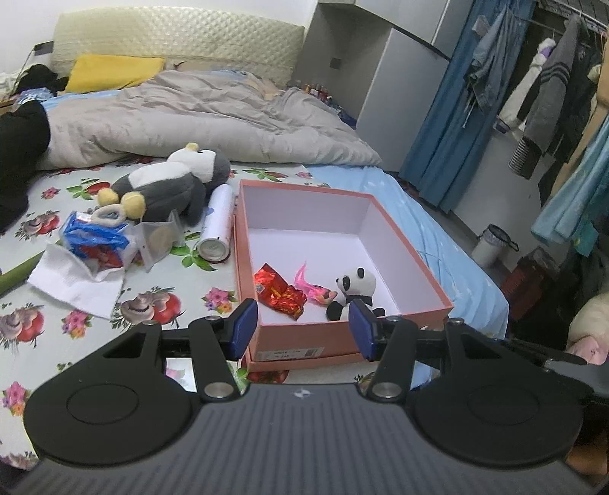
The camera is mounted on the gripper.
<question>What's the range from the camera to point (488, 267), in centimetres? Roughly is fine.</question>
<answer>191 centimetres</answer>
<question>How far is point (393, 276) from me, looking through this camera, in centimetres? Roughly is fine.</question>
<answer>56 centimetres</answer>
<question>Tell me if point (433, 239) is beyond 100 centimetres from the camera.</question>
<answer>no</answer>
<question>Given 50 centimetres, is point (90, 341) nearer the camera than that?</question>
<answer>yes</answer>
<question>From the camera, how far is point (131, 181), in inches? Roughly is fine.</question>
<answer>19 inches</answer>
